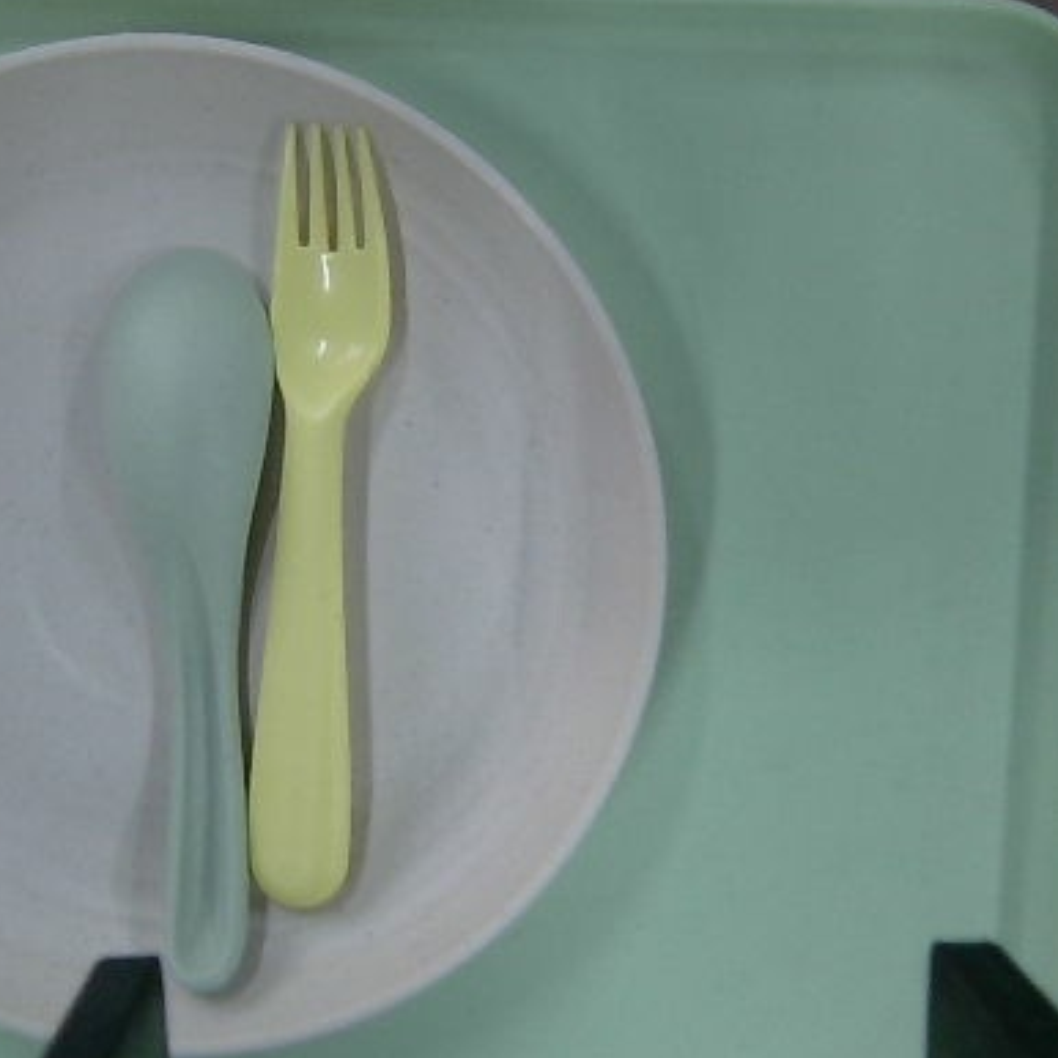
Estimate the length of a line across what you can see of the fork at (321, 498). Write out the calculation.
Real span ~ 16.1 cm
Edge pixels: (305, 908), (337, 131)
Span in the image = sqrt((337 - 305)**2 + (908 - 131)**2) = 778 px
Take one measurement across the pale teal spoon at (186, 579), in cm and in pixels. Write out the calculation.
Real span ~ 15.7 cm
Edge pixels: (186, 250), (186, 985)
Span in the image = 985 - 250 = 735 px
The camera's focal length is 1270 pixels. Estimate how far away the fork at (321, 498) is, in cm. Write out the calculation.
Distance from the camera = focal length * real span / span in the image = 1270 * 16.1 / 778 = 26.3 cm
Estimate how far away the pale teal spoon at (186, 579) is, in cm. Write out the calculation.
Distance from the camera = focal length * real span / span in the image = 1270 * 15.7 / 735 = 27.1 cm
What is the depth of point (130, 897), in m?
0.282
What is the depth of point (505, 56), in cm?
26.6
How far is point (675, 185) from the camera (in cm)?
26.7
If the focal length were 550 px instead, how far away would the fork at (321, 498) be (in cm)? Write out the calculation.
Distance from the camera = focal length * real span / span in the image = 550 * 16.1 / 778 = 11.4 cm
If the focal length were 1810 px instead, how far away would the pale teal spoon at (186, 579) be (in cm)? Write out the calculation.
Distance from the camera = focal length * real span / span in the image = 1810 * 15.7 / 735 = 38.7 cm
